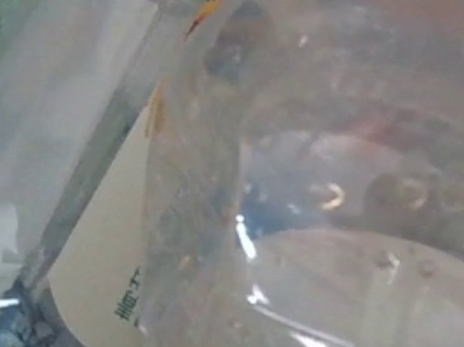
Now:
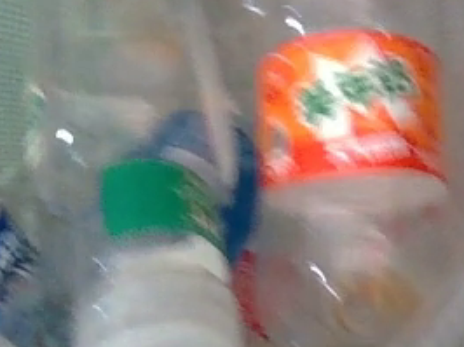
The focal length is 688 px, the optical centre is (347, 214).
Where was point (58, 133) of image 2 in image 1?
moved
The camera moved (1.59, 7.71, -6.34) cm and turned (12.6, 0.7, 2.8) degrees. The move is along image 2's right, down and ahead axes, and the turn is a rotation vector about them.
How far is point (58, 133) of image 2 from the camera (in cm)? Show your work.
In image 1: it moved, so can't triangulate
Estimated depth ~ 19.2 cm
